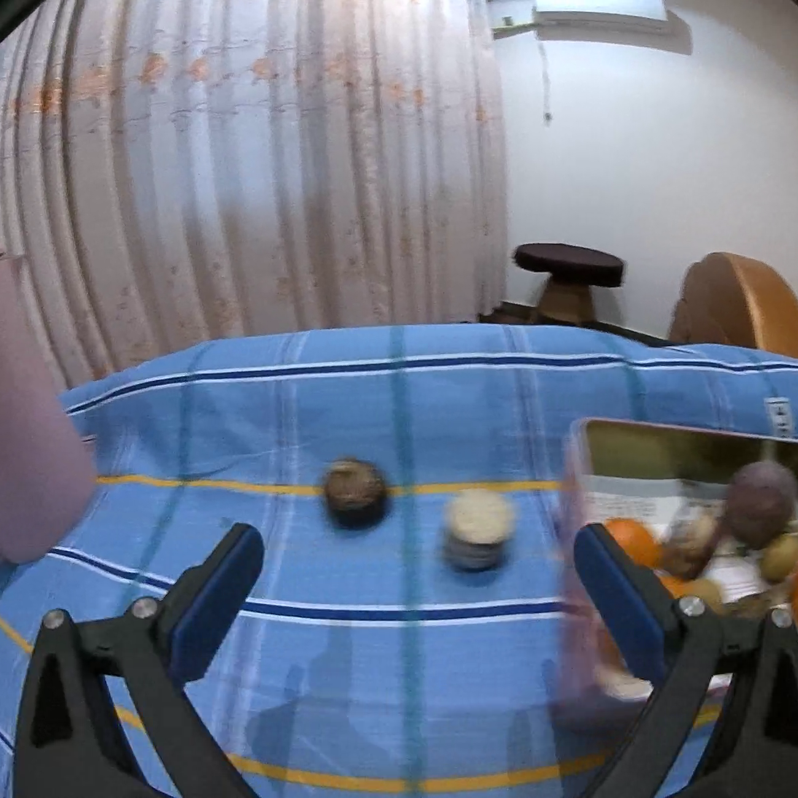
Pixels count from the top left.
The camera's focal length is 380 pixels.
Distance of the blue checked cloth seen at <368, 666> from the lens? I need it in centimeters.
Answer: 13.4 cm.
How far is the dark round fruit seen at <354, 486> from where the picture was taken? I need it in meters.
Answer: 0.196 m.
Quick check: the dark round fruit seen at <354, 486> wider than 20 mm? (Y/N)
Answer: Y.
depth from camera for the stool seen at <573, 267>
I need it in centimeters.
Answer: 160.1 cm.
